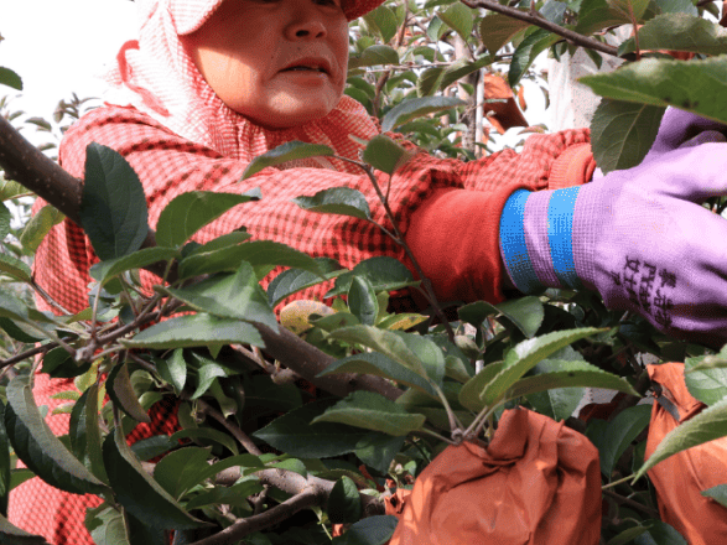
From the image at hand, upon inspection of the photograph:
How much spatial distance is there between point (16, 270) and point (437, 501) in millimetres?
364

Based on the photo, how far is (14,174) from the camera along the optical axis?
52 centimetres

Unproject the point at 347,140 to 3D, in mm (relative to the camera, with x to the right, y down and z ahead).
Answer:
(-25, -221, 1395)

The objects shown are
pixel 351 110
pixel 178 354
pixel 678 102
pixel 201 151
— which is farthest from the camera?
pixel 351 110

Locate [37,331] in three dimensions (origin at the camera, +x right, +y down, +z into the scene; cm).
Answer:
(-21, 4, 57)

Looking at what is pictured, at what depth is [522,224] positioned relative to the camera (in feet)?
2.71

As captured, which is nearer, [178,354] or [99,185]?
[99,185]

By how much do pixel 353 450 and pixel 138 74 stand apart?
2.78 ft

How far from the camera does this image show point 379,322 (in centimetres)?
76

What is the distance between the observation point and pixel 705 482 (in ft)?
1.95

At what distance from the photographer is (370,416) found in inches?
22.2

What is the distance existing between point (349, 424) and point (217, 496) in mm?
194

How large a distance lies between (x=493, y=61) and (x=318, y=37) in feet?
1.04

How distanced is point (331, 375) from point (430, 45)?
6.14 feet

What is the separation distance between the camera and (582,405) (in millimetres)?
1061

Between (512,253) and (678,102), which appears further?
(512,253)

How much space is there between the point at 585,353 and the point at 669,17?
0.42 metres

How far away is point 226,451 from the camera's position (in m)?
1.01

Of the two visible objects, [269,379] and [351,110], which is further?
[351,110]

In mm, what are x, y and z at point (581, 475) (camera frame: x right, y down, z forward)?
(154, 143, 573)

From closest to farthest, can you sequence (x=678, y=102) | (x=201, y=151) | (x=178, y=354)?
1. (x=678, y=102)
2. (x=178, y=354)
3. (x=201, y=151)

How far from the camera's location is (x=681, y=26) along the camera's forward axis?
0.66 meters

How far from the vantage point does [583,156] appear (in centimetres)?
98
